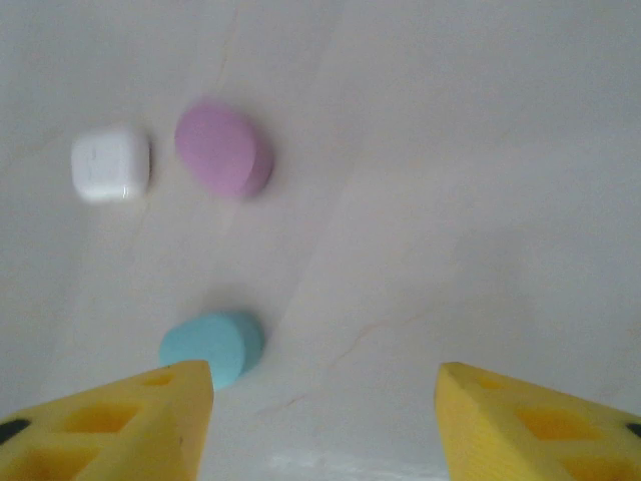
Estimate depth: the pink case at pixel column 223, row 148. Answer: approx. 8.2 in
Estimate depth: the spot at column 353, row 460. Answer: approx. 8.0 in
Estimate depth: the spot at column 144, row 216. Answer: approx. 10.3 in
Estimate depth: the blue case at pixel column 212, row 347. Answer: approx. 8.4 in
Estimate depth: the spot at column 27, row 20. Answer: approx. 12.4 in
